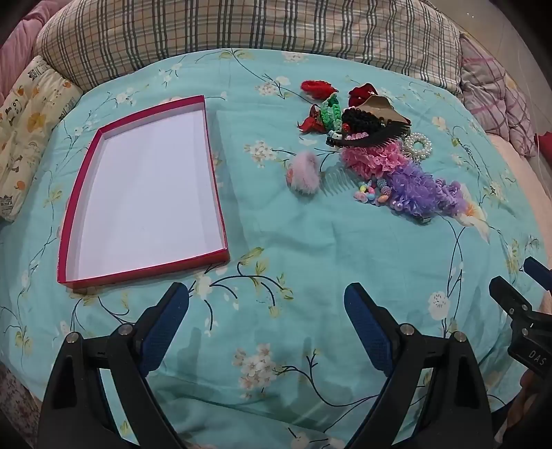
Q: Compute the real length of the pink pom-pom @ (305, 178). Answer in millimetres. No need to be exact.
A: 49 mm
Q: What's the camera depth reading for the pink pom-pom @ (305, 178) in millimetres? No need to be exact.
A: 234 mm
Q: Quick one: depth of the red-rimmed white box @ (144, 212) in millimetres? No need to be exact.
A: 226 mm
